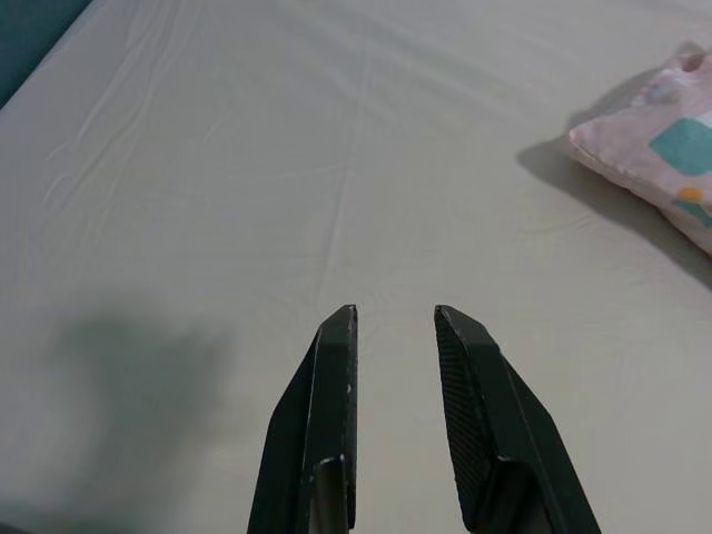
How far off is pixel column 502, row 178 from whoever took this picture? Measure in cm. about 42.7 cm
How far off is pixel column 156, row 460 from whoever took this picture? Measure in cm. about 29.3 cm
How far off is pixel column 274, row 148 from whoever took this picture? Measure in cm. about 43.3 cm
